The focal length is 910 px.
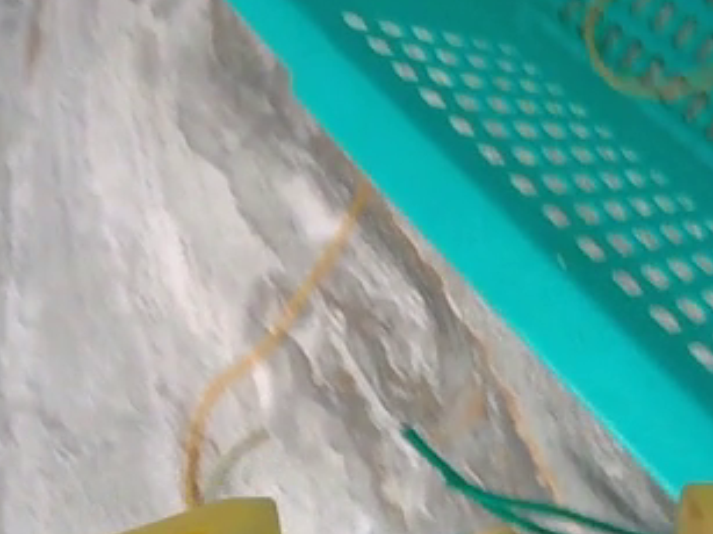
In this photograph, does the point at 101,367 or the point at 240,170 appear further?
the point at 101,367

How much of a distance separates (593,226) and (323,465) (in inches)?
6.37

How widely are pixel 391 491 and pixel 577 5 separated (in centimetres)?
16.9

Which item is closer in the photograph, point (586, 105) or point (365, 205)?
point (586, 105)

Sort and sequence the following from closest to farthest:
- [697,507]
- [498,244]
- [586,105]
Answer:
[697,507], [498,244], [586,105]

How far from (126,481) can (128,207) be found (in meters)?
0.108

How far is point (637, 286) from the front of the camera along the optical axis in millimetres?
178

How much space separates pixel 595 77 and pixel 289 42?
0.355 feet

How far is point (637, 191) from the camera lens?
225 mm

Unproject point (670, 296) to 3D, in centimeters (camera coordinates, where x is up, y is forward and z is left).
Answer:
(-0.6, 18.2, -6.5)

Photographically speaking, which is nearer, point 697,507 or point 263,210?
point 697,507

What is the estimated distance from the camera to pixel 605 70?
27.0cm

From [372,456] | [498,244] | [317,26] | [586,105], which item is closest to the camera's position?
[498,244]

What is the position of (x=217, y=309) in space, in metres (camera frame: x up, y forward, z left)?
(-0.016, 0.354, 0.052)

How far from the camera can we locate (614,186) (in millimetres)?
217

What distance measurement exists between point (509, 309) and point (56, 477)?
0.907 ft

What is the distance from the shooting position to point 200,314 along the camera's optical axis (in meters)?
0.358

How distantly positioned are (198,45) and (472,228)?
229 millimetres

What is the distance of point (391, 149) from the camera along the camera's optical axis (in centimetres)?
19.1

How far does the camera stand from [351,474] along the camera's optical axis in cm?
31.4

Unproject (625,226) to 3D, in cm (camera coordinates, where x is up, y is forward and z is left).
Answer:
(0.9, 20.1, -6.1)

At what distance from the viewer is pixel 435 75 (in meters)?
0.221

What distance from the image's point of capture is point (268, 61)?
35.2cm
